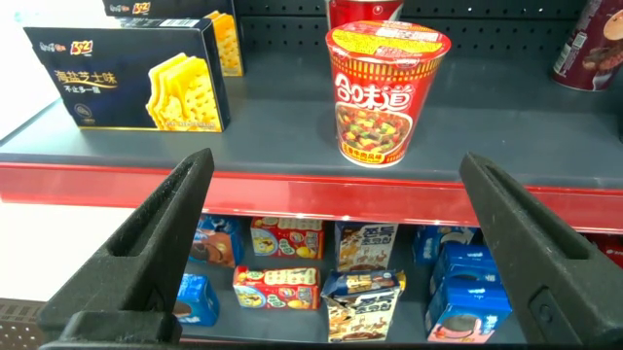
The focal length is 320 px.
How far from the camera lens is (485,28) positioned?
1.523ft

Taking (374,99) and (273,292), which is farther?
(273,292)

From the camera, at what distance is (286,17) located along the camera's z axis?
18.55 inches

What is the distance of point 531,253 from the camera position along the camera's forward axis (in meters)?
0.09

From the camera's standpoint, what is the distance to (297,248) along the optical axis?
2.129 ft

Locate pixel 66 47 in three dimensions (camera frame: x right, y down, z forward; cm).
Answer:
(-21.6, -11.6, 27.7)

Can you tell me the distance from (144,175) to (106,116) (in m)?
0.09

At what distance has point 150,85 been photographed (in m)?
0.29

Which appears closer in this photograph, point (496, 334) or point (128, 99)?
point (128, 99)

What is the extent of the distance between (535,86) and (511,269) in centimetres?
42.5

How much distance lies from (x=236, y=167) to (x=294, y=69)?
8.50 inches

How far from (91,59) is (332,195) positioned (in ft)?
0.82

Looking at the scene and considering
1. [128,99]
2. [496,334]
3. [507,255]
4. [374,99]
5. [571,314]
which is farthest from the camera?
[496,334]

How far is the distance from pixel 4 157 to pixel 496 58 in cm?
62.2

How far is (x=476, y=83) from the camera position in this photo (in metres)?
0.42

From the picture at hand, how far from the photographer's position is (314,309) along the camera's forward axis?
0.58 m

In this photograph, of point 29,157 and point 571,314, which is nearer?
point 571,314

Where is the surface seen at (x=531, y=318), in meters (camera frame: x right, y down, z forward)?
(0.059, 0.037, 0.084)

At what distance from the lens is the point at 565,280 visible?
0.07 metres

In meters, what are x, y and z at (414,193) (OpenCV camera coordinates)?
(0.091, 0.013, 0.282)

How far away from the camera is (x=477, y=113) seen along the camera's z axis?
0.36 m

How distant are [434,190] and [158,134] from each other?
10.75 inches

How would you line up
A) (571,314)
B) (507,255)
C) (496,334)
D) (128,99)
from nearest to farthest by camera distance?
1. (571,314)
2. (507,255)
3. (128,99)
4. (496,334)
